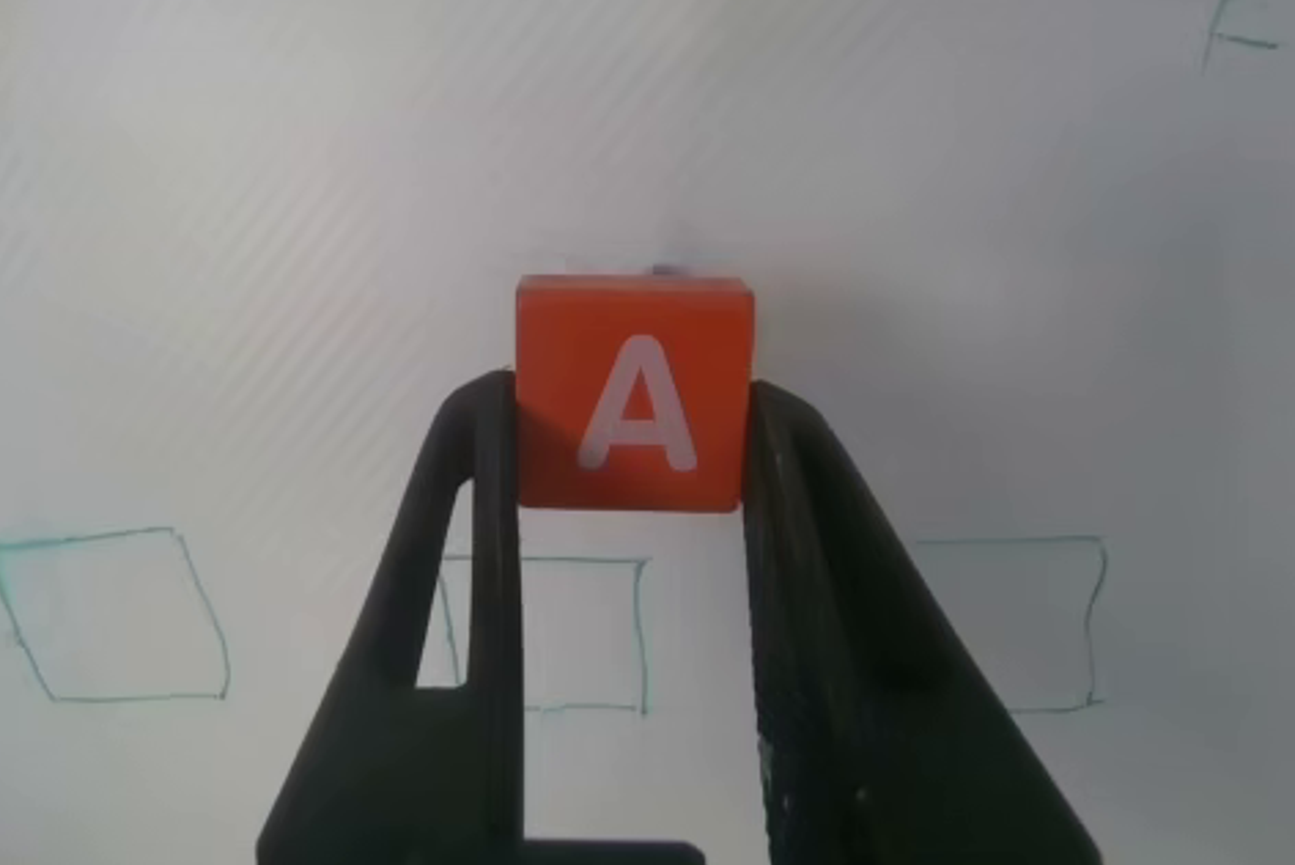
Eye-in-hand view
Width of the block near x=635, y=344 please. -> Approximately 29 mm
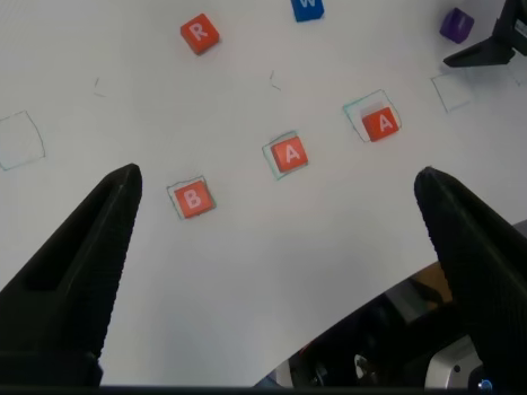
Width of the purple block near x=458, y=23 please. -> Approximately 34 mm
